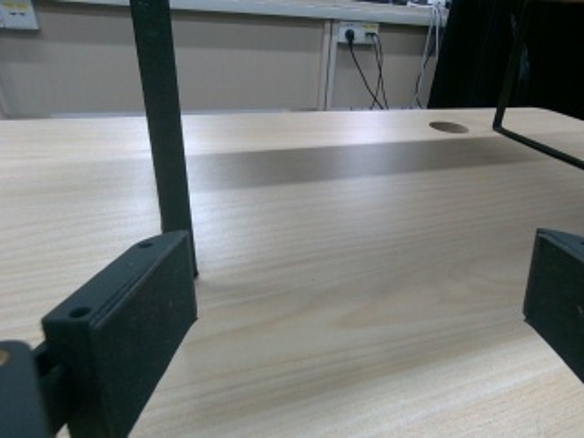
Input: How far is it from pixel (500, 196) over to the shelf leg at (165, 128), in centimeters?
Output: 22.5 cm
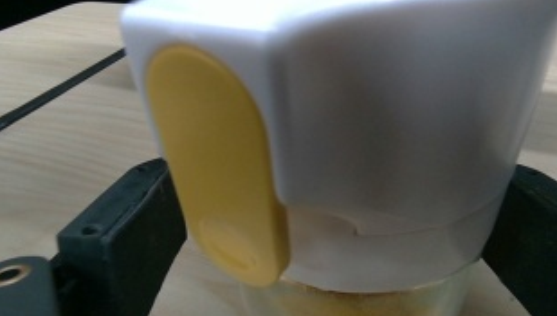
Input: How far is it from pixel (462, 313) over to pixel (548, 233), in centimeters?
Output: 12.9 cm
